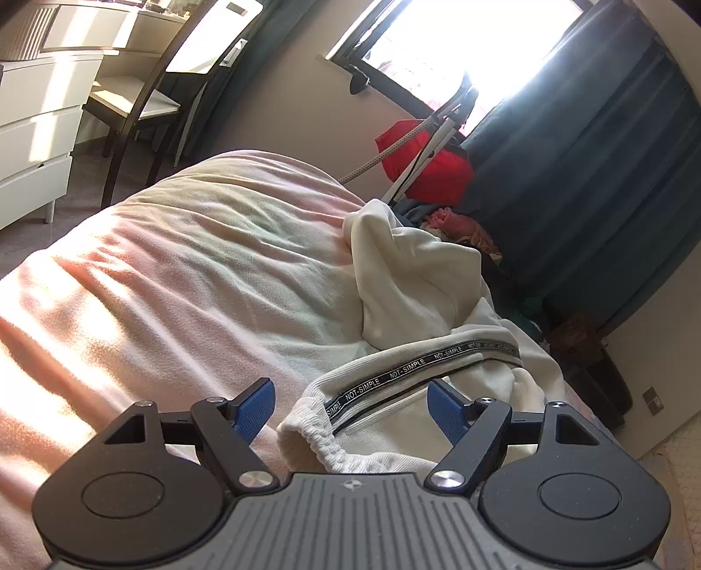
How far is the surface at (303, 206) from me, looking through this camera? -> Estimated at 0.455 m.
From where the camera is, is the surface at (270, 293) the more distant one compared to the surface at (529, 368)? Answer yes or no. -> no
Is the surface at (568, 101) located more distant from the camera compared to the surface at (448, 91)? Answer yes or no. -> no
